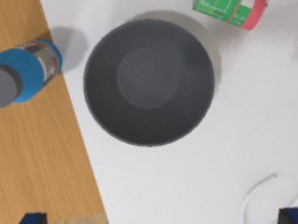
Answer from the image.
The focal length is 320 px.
Question: Distance between the bottle at (18, 73) and the battery at (229, 2) please
[inches] Roughly is fine. Digits only.
Answer: 7

Question: i need the depth for the point at (95, 164)
[inches] Roughly is fine. Digits only.
Answer: 15

Question: How far back from the lens is the bottle at (18, 73) in inches? Roughly is fine. Digits only.
Answer: 9

Question: The bowl at (149, 83) — depth in inches? Roughly is fine. Digits only.
Answer: 13

Question: How far is the battery at (229, 2) from me, looking through this camera in inches? Roughly is fine. Digits only.
Answer: 11

